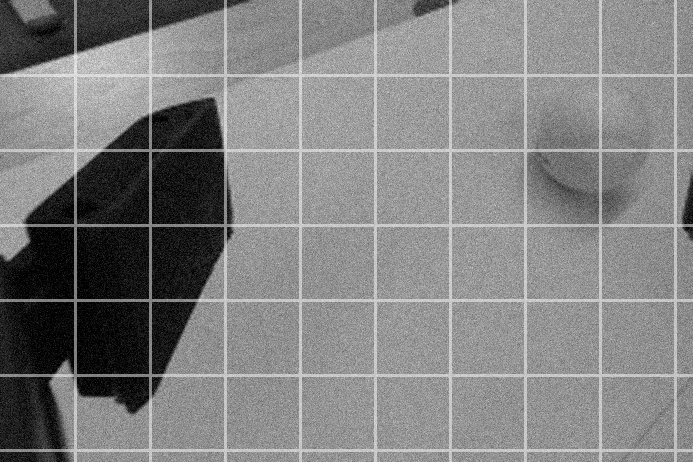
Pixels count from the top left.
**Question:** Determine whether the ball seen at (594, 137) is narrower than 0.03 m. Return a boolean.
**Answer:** False

